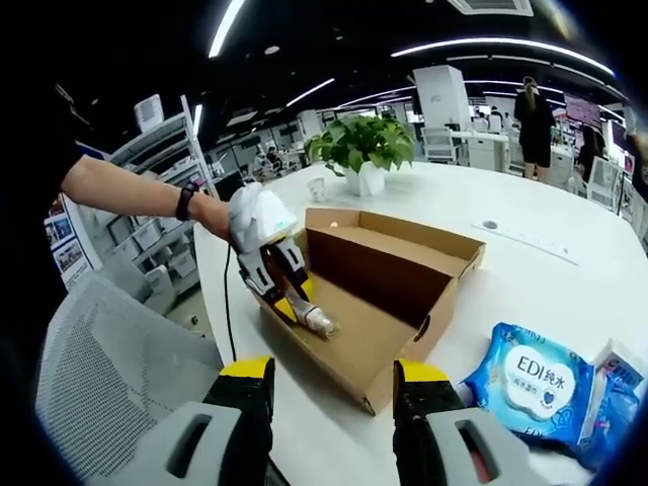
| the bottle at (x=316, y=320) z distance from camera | 29.3 centimeters |
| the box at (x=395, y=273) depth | 28.0 centimeters |
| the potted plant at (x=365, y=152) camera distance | 62.0 centimeters |
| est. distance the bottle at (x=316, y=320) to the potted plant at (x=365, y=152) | 55.5 centimeters |
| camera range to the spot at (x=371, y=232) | 46.8 centimeters |
